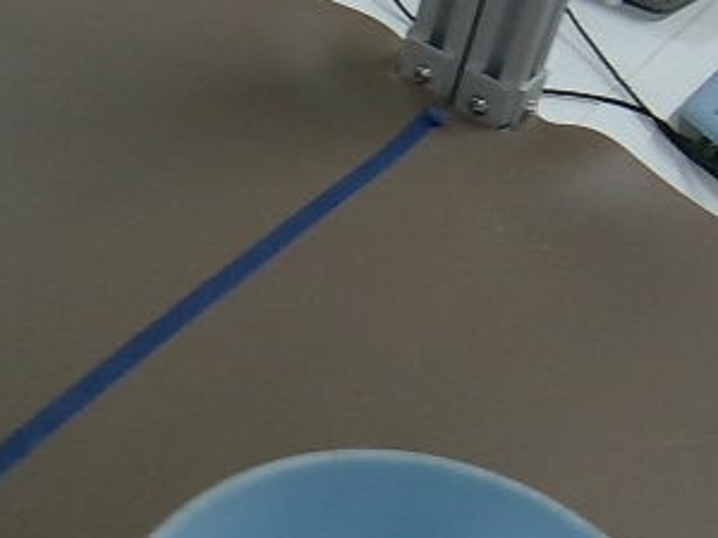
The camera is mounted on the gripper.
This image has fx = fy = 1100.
Need the closer of the spot at (x=163, y=53) and the spot at (x=20, y=323) to the camera. Return JSON.
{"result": "spot at (x=20, y=323)"}
Is it the spot at (x=405, y=82) or the spot at (x=676, y=118) that's farther from the camera? Return JSON.
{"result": "spot at (x=676, y=118)"}
What depth would a depth sensor at the camera report for the spot at (x=465, y=89)? I need it in inches. Return JSON.
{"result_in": 22.0}
More than 27 in between the camera and the spot at (x=427, y=288)? Return JSON.
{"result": false}
dist the spot at (x=20, y=323) to the spot at (x=405, y=82)? I need it in inches. Return JSON.
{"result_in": 9.7}
From the spot at (x=317, y=355), how far is the spot at (x=465, y=89)? I need it in inches. Return JSON.
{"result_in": 7.7}
Find the depth of the spot at (x=317, y=355). I need it in inches. Return JSON.
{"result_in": 16.6}
